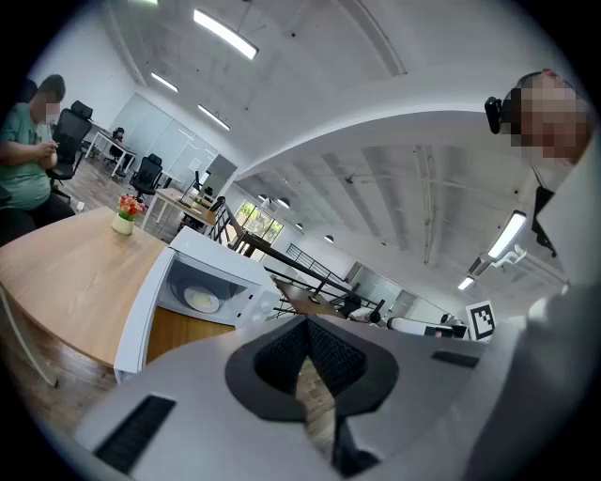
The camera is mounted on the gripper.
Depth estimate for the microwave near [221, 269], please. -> 43 cm
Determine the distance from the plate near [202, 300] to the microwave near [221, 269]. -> 21 cm
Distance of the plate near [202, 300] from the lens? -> 48 cm
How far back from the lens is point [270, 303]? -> 54 cm
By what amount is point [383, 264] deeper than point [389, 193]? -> 219 cm
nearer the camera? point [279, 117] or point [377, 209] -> Point [279, 117]
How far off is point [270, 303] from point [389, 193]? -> 371 cm
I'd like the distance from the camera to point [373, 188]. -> 322 cm
